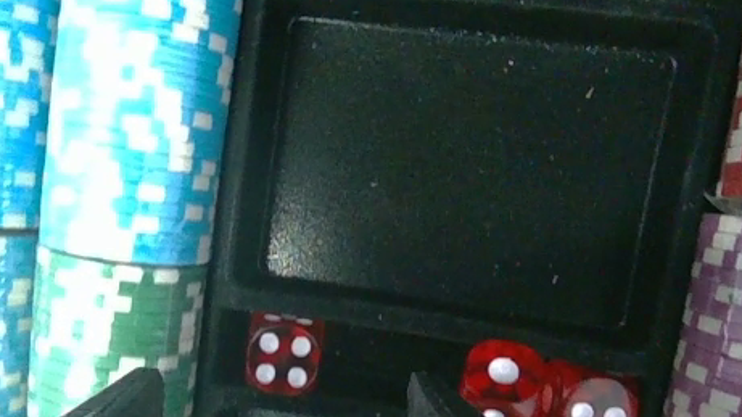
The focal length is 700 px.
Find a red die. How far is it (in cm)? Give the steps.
Position in the image: (284, 337)
Edges: (278, 393), (288, 316)
Size in pixels = sqrt((288 - 278)^2 + (393 - 316)^2) = 78 px
Actual size: about 1.8 cm
Distance from the camera = focal length * actual size / size in pixels = 700 * 1.8 / 78 = 16.2 cm
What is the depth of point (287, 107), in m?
0.176
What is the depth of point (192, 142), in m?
0.151
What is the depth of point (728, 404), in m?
0.133
